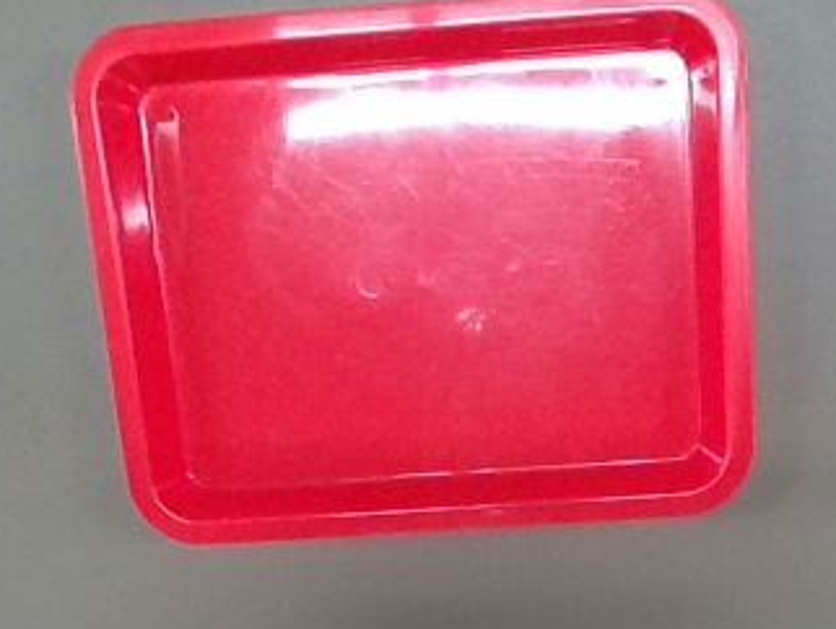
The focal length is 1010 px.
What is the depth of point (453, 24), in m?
0.482
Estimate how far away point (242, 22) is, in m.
0.483
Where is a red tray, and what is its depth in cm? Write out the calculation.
Position in the image: (427, 261)
Opposite edges: (98, 287), (751, 244)
Size in pixels = √((751 − 98)² + (287 − 244)²) = 654 px
True size ≈ 33.1 cm
Distance from the camera = focal length × true size ÷ size in pixels = 1010 × 33.1 ÷ 654 = 51.1 cm
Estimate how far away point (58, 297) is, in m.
0.540
